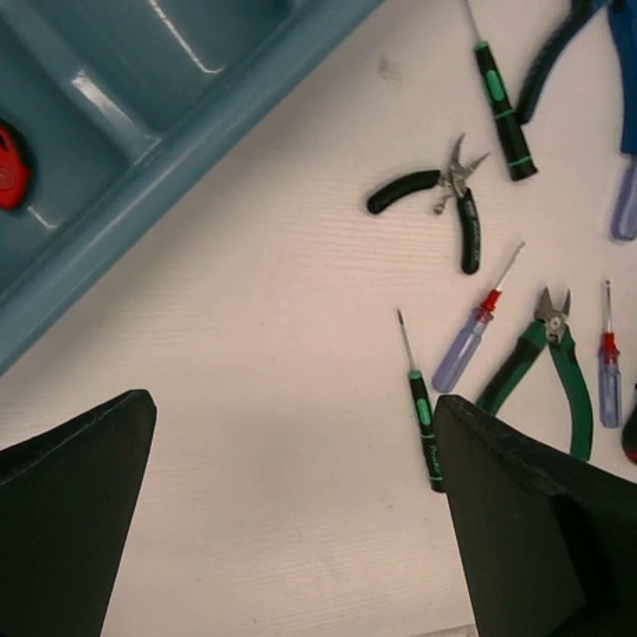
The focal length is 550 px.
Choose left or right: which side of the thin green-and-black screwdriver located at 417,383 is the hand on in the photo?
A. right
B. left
B. left

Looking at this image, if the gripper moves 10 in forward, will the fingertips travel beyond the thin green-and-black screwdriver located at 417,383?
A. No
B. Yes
B. Yes

